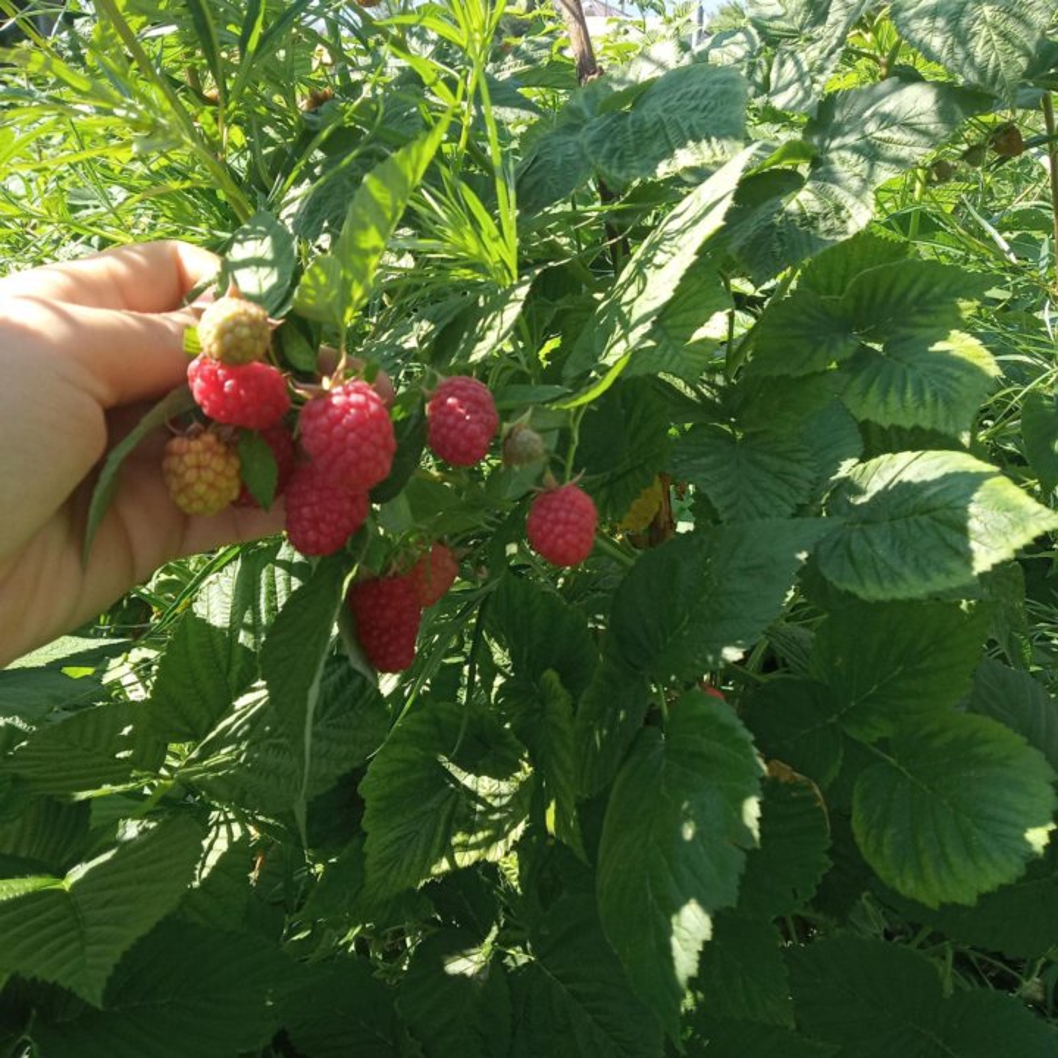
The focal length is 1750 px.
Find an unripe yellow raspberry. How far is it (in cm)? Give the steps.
Location: (202, 473)
Edges: (181, 437), (221, 510)
Size in pixels = sqrt((221 - 181)^2 + (510 - 437)^2) = 83 px
Actual size ≈ 1.9 cm
Depth = focal length * actual size / size in pixels = 1750 * 1.9 / 83 = 40.1 cm
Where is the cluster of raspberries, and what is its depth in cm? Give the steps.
Location: (347, 466)
Edges: (188, 384), (576, 563)
Size in pixels = sqrt((576 - 188)^2 + (563 - 384)^2) = 427 px
Actual size ≈ 9.7 cm
Depth = focal length * actual size / size in pixels = 1750 * 9.7 / 427 = 39.8 cm
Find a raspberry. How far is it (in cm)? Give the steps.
Location: (350, 435)
Edges: (331, 390), (372, 485)
Size in pixels = sqrt((372 - 331)^2 + (485 - 390)^2) = 103 px
Actual size ≈ 2.3 cm
Depth = focal length * actual size / size in pixels = 1750 * 2.3 / 103 = 39.1 cm
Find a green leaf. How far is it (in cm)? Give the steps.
Location: (675, 845)
Edges: (645, 1001), (704, 695)
Size in pixels = sqrt((704 - 645)^2 + (1001 - 695)^2) = 312 px
Actual size ≈ 7.5 cm
Depth = focal length * actual size / size in pixels = 1750 * 7.5 / 312 = 42.1 cm
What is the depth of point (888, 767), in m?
0.486
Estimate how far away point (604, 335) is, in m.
0.447
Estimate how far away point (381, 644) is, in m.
0.430
